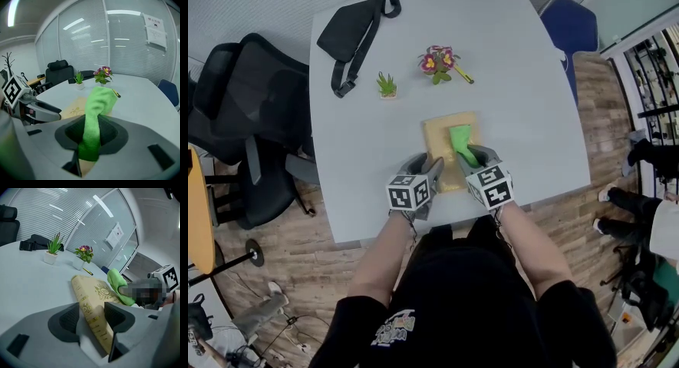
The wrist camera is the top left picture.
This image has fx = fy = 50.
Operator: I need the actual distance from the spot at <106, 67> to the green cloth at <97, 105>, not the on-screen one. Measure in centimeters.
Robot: Approx. 23.3cm
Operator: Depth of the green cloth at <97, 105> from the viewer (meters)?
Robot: Approx. 0.107m
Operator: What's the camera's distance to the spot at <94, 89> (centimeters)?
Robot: Approx. 13.1cm
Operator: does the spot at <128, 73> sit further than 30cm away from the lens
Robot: Yes
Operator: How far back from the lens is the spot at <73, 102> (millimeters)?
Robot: Approx. 202mm
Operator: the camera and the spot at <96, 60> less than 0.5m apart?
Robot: No
